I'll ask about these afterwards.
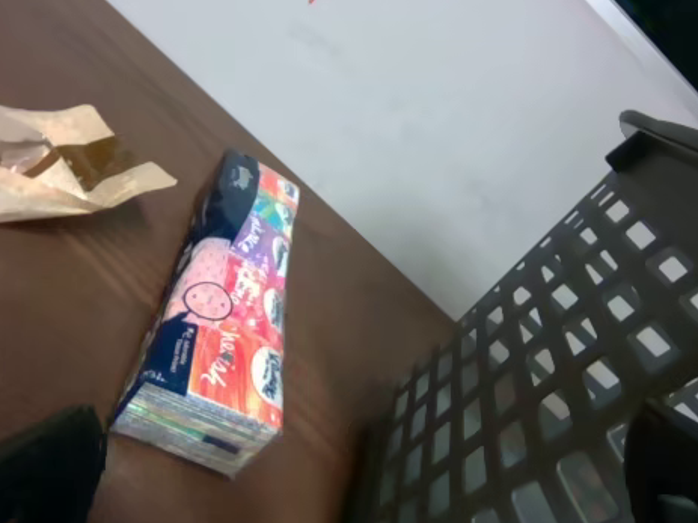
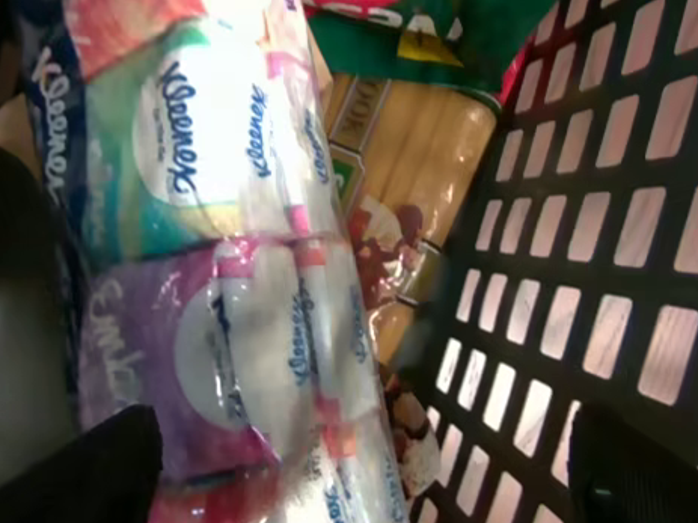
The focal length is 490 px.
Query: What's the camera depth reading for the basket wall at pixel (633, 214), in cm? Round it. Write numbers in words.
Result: sixteen centimetres
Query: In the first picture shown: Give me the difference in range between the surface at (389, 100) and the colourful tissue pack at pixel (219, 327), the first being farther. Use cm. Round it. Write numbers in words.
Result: thirty-two centimetres
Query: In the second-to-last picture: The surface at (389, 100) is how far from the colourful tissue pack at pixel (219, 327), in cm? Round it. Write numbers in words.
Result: forty-one centimetres
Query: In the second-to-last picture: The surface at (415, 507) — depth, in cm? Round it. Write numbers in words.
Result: twenty-five centimetres
